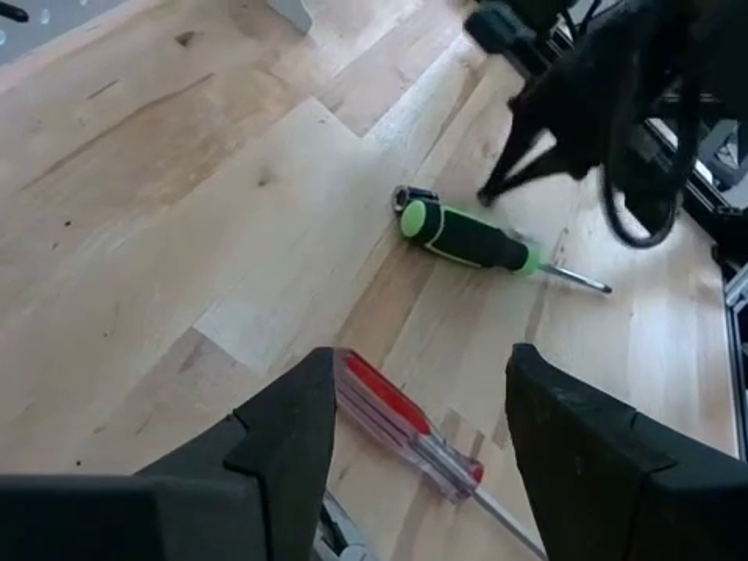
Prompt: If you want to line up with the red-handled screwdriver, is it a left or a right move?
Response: left

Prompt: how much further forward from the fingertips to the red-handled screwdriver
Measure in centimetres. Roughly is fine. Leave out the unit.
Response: 10

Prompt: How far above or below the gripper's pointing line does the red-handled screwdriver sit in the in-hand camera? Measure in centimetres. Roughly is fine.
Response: down 7

